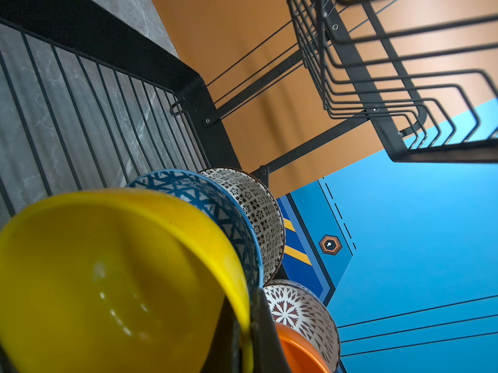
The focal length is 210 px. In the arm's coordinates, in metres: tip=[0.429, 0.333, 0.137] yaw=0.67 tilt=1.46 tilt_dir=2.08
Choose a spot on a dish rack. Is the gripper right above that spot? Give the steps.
Dish rack: pixel (152, 59)
Going straight down, the gripper lands at: (95, 351)
Gap right in the picture ≈ -0.110 m (as if seen from straight overhead; perspective puts the point's pixel right of the landing spot)
Gap up in the picture ≈ 0.235 m
Picture right, in the arm's axes = (cos(yaw), sin(yaw)) = (cos(0.67), sin(0.67)) = (0.784, 0.621)
Picture up, in the arm's axes = (-sin(yaw), cos(yaw)) = (-0.621, 0.784)
Move = gap right · picture right + gap up · picture up = -0.110 · (0.784, 0.621) + 0.235 · (-0.621, 0.784) = (-0.232, 0.116) m
Goal = tip + move = (0.429, 0.333) + (-0.232, 0.116) = (0.197, 0.449) m
Length of the move = √((-0.232)² + 0.116²) = 0.259 m
Lined up (within 0.02 m)? 0.259 ≥ 0.02, so no
